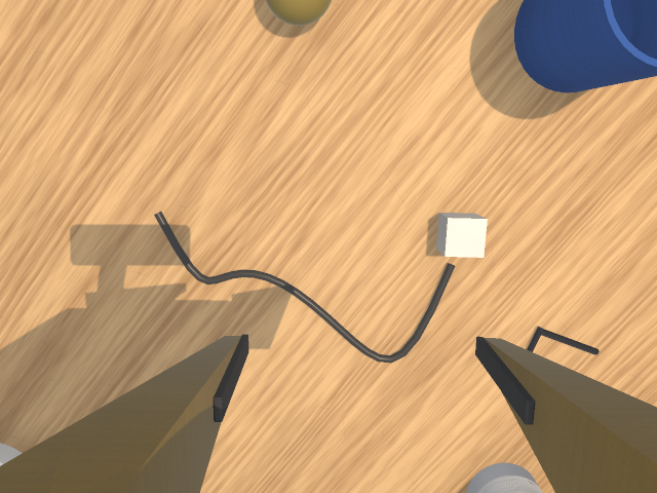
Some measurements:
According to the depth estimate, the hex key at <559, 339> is 36.2 centimeters from the camera.
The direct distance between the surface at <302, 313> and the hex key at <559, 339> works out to 19.0 centimeters.
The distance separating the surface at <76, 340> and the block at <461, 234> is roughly 28.7 centimeters.
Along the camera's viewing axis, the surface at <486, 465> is 38.9 centimeters out.
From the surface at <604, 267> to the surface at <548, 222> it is 5.4 centimeters.
